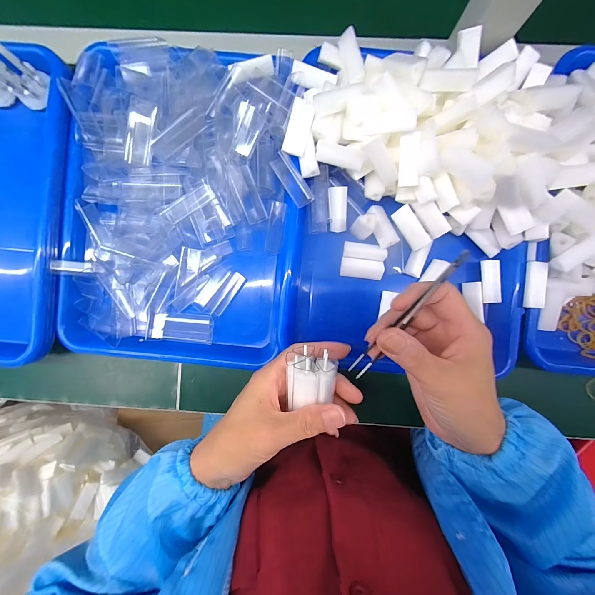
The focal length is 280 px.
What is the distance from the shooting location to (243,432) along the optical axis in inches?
8.44

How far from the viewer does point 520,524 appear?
21.3 centimetres

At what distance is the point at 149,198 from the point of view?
308 mm

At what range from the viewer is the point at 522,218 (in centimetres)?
26.7

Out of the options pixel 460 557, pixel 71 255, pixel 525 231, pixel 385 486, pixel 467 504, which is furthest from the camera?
pixel 71 255

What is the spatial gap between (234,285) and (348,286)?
5.15 inches

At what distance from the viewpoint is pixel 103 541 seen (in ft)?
0.75

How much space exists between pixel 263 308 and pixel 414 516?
0.743ft

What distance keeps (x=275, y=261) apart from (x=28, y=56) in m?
0.32

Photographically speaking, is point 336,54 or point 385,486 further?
point 336,54

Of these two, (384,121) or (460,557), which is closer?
(460,557)

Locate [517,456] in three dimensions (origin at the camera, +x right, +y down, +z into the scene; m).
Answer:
(0.158, 0.114, 0.200)

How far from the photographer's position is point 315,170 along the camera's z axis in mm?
274

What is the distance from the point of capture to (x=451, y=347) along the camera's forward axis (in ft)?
0.68

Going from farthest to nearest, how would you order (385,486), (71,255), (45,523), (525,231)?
(45,523) > (71,255) > (525,231) > (385,486)

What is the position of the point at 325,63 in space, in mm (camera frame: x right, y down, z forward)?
(28, -237, 283)

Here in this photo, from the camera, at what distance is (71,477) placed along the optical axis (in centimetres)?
39.3

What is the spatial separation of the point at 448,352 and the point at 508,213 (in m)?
0.16

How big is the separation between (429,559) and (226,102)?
0.41 m

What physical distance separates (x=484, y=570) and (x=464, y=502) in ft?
0.14

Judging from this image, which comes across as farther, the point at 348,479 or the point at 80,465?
the point at 80,465

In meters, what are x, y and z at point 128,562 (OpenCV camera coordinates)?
(-0.134, 0.211, 0.222)

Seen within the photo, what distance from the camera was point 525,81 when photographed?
275mm
